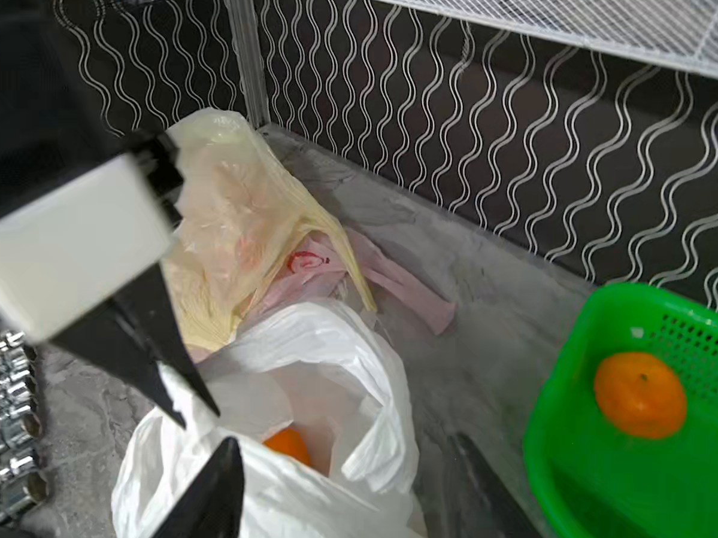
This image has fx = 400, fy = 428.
The distance from the camera to the point at (x=464, y=146) is 24.1 in.
From the lens, the point at (x=158, y=371) is about 5.9 in away.
Along the camera's viewing axis, the point at (x=27, y=470) is 15.1 in out.
Measured in 3D, the distance from the point at (x=27, y=470) to the point at (x=687, y=327) is 25.7 in.
From the viewpoint of this photo, the point at (x=365, y=195) is 27.1 in away.
From the lens, the point at (x=420, y=481) is about 15.9 in away.
Of the point at (x=33, y=148) and the point at (x=687, y=327), the camera is farther from the point at (x=687, y=327).
